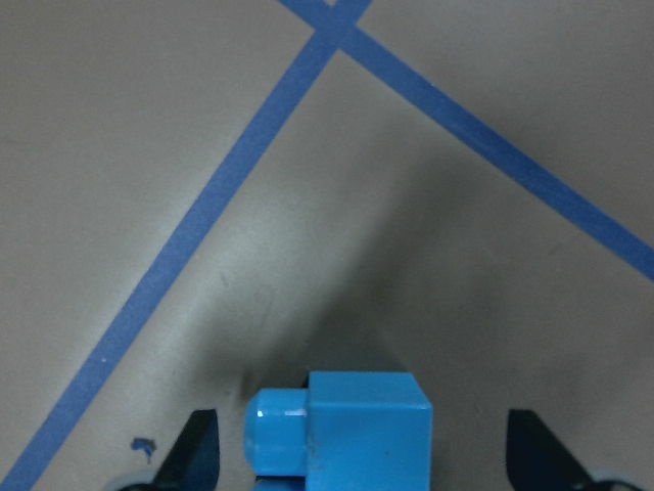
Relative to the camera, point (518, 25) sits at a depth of 0.168 m.
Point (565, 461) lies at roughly 0.113 m from the camera.
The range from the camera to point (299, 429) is 0.147 m.
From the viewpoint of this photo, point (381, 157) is 0.169 m away.
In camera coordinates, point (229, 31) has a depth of 0.164 m.
